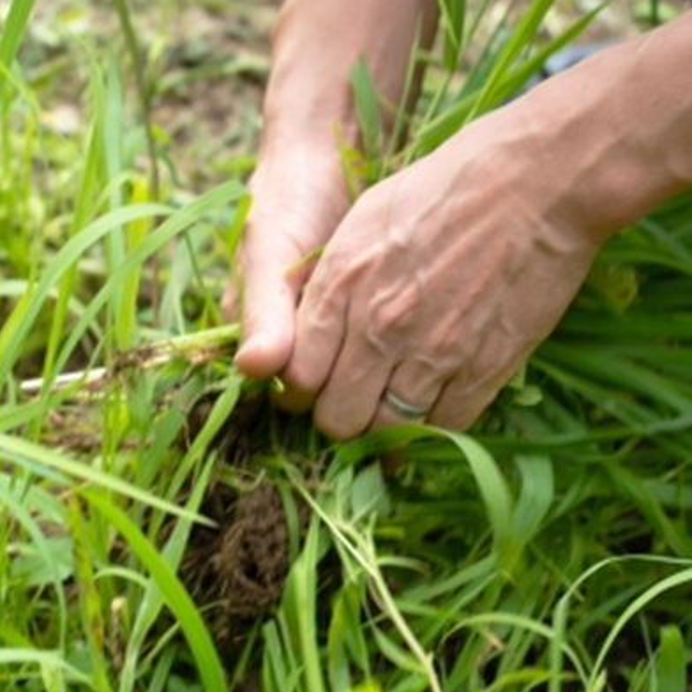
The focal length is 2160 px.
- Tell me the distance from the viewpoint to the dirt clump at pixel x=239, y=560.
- ~811 mm
